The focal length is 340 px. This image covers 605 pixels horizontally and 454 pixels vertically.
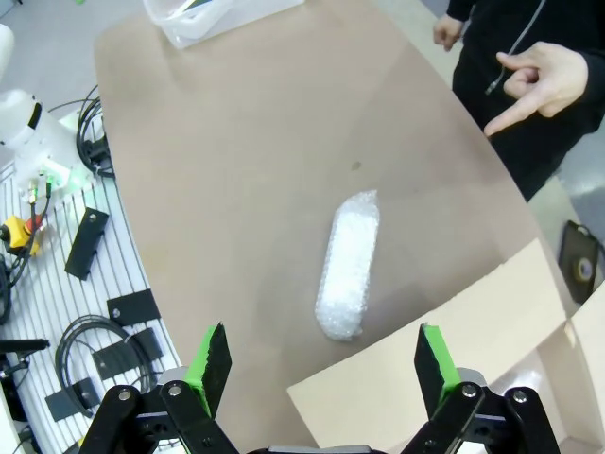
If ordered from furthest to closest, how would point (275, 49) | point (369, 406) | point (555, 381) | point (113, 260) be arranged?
point (113, 260), point (275, 49), point (555, 381), point (369, 406)

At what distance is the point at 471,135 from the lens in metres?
0.523

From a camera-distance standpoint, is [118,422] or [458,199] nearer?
[118,422]

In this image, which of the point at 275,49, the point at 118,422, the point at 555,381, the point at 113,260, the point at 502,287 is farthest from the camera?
the point at 113,260

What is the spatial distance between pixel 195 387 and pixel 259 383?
1.213 feet

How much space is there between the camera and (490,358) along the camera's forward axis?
0.328 meters

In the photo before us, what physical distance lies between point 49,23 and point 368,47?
2.878 meters

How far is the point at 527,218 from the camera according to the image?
0.486 m

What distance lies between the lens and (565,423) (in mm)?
385

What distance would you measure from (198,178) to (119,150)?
17.0cm

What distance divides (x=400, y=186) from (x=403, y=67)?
0.244m

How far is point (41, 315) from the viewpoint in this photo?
0.596 meters

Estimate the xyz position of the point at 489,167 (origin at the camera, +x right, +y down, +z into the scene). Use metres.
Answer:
(0.312, -0.111, 0.509)

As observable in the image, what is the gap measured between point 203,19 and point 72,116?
18.14 inches

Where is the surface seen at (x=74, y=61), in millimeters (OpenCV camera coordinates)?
(-1498, -1130, 1687)

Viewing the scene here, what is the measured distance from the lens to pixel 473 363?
12.84 inches

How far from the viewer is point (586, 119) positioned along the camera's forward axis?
42.4 cm

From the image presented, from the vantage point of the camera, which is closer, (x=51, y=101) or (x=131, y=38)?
(x=131, y=38)

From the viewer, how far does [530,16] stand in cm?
39.9

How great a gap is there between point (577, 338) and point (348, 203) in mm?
365

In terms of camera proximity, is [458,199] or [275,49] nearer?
[458,199]

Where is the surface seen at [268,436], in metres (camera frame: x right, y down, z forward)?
(-0.046, 0.278, 0.414)

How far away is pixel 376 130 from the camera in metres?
0.525
